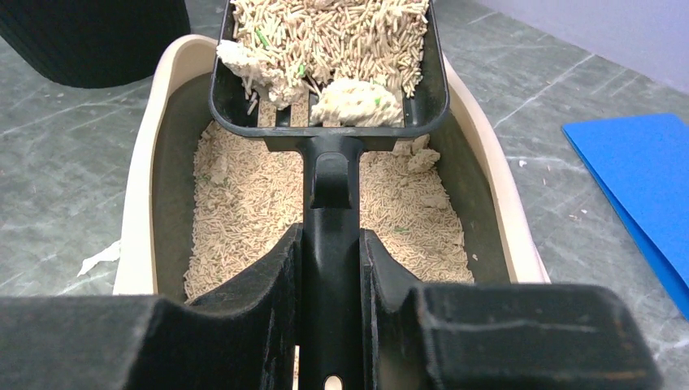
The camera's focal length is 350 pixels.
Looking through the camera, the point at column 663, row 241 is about 12.9 inches away.
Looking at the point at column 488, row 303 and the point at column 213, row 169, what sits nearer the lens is the point at column 488, row 303.
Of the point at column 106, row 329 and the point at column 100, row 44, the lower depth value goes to the point at column 106, row 329.
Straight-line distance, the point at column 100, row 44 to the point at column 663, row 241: 22.9 inches.
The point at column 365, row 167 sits 13.4 inches from the camera.
